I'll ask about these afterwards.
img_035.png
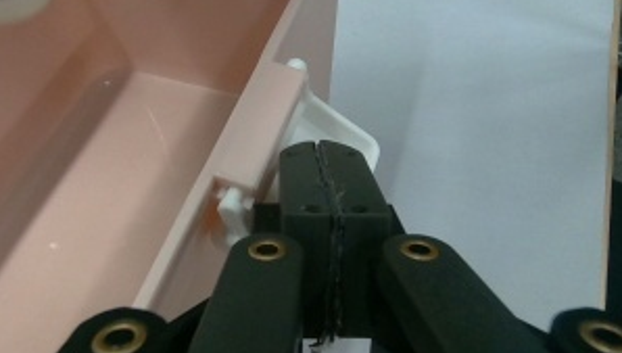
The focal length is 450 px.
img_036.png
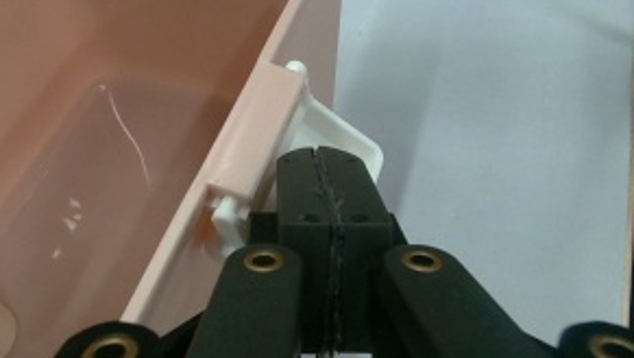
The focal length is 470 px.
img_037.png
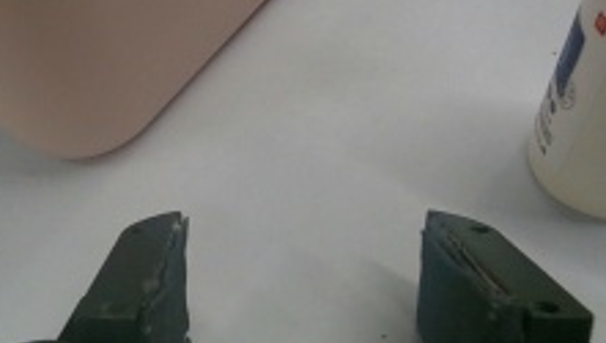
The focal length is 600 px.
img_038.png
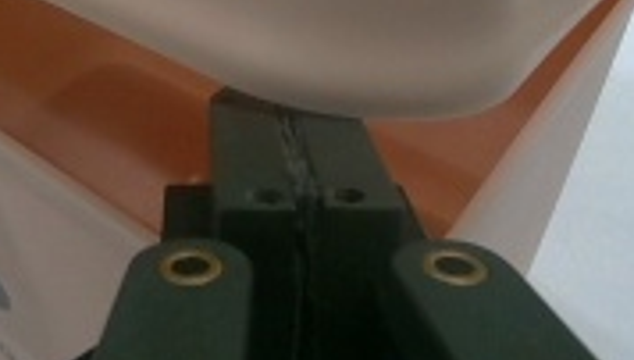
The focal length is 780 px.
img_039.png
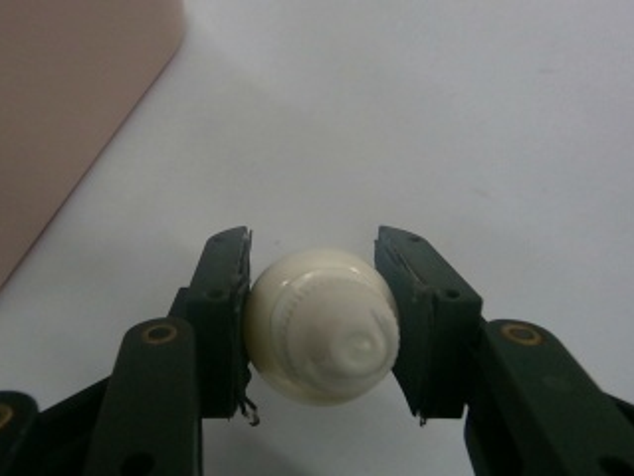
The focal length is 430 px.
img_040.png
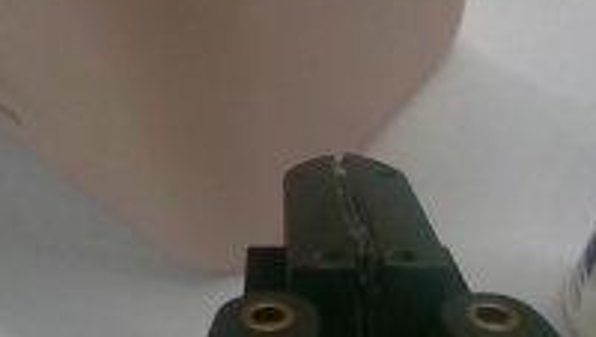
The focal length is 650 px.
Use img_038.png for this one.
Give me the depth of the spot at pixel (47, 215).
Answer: 12.8 centimeters
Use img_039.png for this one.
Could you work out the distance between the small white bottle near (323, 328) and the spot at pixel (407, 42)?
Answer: 13.6 centimeters
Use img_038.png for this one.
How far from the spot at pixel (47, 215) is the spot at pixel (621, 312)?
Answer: 21.0 centimeters
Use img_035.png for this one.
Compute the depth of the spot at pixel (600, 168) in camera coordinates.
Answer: 24.4 centimeters
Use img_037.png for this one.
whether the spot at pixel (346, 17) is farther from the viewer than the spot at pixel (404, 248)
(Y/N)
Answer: Y
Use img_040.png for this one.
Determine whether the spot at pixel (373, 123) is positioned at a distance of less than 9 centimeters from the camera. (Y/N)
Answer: N
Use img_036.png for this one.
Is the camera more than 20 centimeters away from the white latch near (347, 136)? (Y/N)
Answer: N
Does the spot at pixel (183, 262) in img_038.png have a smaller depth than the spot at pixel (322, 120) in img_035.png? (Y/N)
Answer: Y
